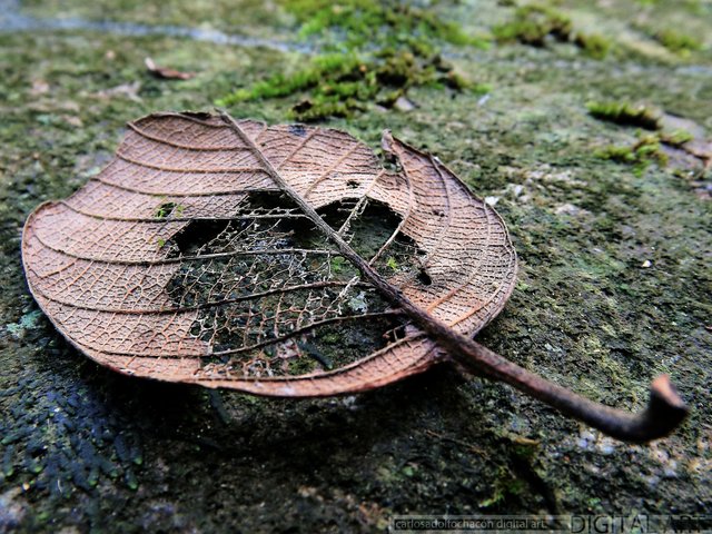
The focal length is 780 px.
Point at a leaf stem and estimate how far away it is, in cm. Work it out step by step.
Location: (485, 357)
Endpoints: (218, 110), (655, 437)
Span in pixels = sqrt((655 - 218)^2 + (437 - 110)^2) = 546 px
True span: about 7.0 cm
Depth = focal length * true span / span in pixels = 780 * 7.0 / 546 = 10.0 cm
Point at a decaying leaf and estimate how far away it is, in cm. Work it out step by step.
Location: (285, 265)
Endpoints: (31, 220), (672, 389)
Span in pixels = sqrt((672 - 31)^2 + (389 - 220)^2) = 663 px
True span: about 10.1 cm
Depth = focal length * true span / span in pixels = 780 * 10.1 / 663 = 11.9 cm
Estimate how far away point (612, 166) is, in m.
0.15
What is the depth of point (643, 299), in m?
0.12
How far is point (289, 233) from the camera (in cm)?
12.0
